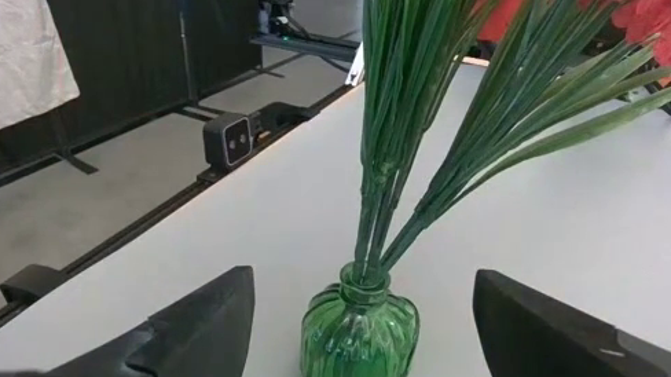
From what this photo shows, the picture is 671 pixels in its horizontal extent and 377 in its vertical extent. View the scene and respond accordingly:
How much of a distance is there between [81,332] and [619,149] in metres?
0.623

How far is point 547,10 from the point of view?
163mm

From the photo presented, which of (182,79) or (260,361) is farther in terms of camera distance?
(182,79)

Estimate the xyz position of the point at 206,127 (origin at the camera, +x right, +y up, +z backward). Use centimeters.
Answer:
(-12.8, 6.1, -44.3)

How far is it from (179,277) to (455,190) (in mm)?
223

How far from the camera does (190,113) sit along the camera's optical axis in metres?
2.673

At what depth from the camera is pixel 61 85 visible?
2.038 meters

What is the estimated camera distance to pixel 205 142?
449 millimetres

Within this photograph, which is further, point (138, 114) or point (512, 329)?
point (138, 114)

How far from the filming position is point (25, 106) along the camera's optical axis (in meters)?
1.926

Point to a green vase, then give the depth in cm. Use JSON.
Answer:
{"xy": [359, 358], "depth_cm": 22.7}

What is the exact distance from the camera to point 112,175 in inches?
79.60

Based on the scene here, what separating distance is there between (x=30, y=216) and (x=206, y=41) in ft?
4.891

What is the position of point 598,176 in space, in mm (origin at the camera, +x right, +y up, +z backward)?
(298, 13, -508)

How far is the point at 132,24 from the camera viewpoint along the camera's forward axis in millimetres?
2262

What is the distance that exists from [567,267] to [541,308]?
13.01 inches

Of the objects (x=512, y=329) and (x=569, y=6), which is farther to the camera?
(x=569, y=6)

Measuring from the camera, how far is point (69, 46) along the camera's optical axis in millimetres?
2019
